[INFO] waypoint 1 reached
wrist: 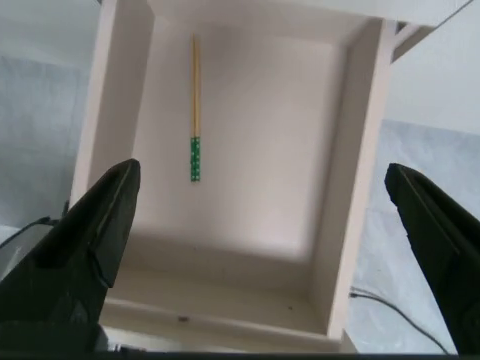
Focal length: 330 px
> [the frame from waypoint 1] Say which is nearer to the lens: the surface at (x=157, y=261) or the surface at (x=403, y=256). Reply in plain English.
Comparing the surface at (x=157, y=261) and the surface at (x=403, y=256), the smaller distance from the camera belongs to the surface at (x=157, y=261).
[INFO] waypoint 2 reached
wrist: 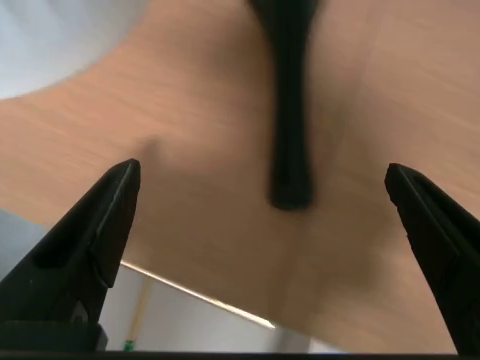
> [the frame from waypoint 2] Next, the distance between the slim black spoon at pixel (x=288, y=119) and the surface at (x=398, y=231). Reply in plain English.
In the real scene, the slim black spoon at pixel (x=288, y=119) and the surface at (x=398, y=231) are separated by 3.2 inches, point to point.
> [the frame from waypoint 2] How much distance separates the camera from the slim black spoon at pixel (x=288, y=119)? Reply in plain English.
As far as I can tell, the slim black spoon at pixel (x=288, y=119) is 6.9 inches from the camera.
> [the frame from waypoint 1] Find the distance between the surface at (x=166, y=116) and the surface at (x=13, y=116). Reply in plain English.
Going straight from the surface at (x=166, y=116) to the surface at (x=13, y=116) covers 25.6 inches.
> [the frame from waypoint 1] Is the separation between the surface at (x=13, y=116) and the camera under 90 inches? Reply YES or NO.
YES.
